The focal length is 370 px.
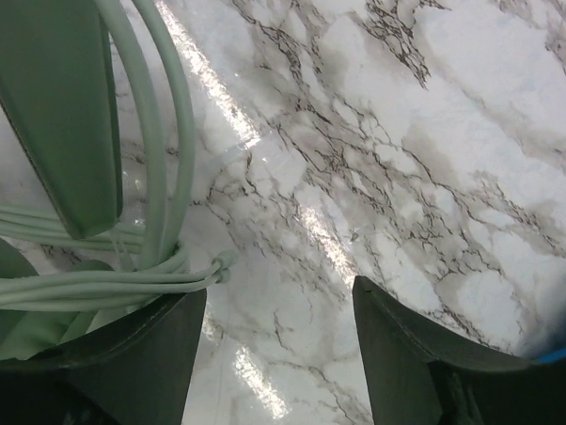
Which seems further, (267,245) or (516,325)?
(516,325)

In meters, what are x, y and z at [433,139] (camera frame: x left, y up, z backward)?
(-0.107, 0.052, -0.260)

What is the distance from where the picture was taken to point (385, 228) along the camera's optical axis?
26.4 cm

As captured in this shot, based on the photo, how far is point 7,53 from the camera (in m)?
0.105

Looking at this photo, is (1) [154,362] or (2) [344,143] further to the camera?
(2) [344,143]

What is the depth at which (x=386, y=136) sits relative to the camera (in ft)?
0.841

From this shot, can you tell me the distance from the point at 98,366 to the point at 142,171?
192 mm

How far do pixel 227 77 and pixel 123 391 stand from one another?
207 mm

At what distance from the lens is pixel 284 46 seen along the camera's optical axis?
24.3 centimetres

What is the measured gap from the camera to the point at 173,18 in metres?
0.233

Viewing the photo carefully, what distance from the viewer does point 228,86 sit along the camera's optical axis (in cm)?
24.2

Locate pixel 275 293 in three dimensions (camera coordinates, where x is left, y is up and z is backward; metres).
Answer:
(0.006, -0.058, -0.262)

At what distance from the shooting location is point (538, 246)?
0.278m

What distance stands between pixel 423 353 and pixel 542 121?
27.9 cm

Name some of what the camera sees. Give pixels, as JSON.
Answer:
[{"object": "bundled cable", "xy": [97, 287]}]

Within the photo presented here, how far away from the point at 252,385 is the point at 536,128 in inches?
11.09

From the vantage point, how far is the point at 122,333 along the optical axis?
0.076 meters
